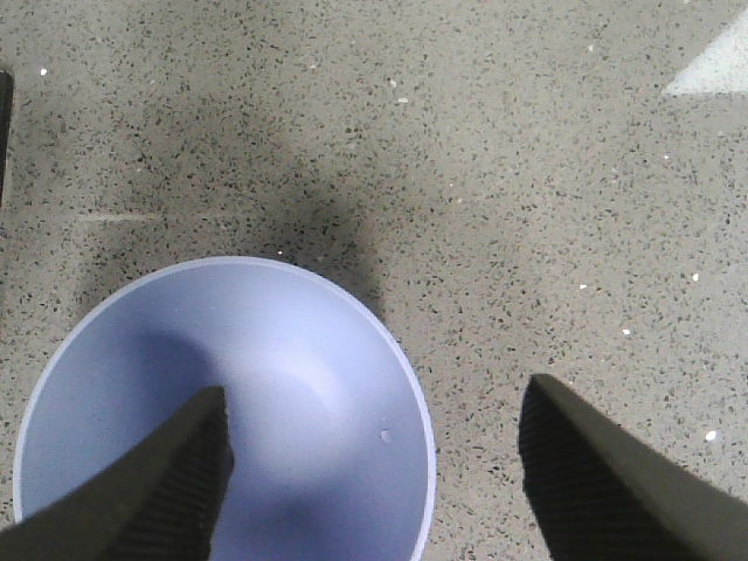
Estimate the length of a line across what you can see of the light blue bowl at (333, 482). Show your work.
Real span ~ 14.8 cm
Opposite edges: (27, 409), (426, 409)
Span in pixels = 426 - 27 = 399 px
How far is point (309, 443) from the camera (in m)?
0.26
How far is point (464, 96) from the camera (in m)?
0.30
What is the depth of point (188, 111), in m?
0.30
